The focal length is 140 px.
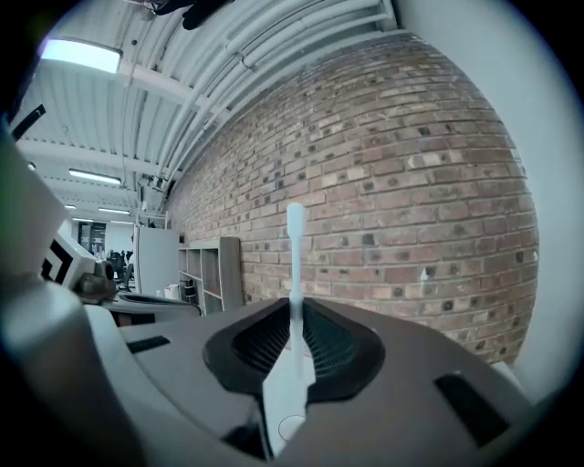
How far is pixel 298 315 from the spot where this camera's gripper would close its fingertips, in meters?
0.02

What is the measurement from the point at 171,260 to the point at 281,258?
59.98 inches

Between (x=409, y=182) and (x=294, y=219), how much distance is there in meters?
0.46

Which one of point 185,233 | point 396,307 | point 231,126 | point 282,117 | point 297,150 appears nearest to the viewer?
point 396,307

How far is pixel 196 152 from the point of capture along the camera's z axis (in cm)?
150.8

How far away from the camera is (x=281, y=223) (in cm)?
61.8

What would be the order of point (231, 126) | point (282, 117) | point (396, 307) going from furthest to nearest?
point (231, 126) > point (282, 117) > point (396, 307)

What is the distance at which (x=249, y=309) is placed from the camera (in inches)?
3.44

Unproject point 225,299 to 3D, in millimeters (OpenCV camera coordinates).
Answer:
(-363, 354, 642)

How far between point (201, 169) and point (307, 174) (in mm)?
1430

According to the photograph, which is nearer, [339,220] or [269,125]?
[339,220]

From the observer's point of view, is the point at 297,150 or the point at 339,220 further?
the point at 297,150

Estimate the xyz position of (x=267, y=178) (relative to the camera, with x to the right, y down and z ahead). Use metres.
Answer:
(-0.142, -0.282, 0.687)

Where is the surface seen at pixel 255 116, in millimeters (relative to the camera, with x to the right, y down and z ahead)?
(-288, -857, 825)

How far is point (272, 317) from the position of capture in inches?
3.42

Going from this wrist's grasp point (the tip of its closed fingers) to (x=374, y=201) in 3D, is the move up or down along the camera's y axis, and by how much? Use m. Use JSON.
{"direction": "up", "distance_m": 0.156}

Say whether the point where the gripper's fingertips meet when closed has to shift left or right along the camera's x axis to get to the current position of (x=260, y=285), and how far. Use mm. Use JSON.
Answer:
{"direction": "left", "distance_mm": 169}

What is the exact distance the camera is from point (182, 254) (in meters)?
1.08

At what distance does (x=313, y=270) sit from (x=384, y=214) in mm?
320

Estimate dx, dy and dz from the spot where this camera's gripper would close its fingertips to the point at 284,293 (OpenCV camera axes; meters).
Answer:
(-0.041, 0.219, 0.480)

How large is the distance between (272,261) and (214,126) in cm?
156.6

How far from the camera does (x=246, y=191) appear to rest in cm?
77.8

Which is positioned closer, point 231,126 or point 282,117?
point 282,117

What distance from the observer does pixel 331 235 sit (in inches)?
19.23

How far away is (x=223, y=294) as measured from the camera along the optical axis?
2.084ft

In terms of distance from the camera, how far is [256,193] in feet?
2.38

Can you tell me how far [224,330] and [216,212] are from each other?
1.10m
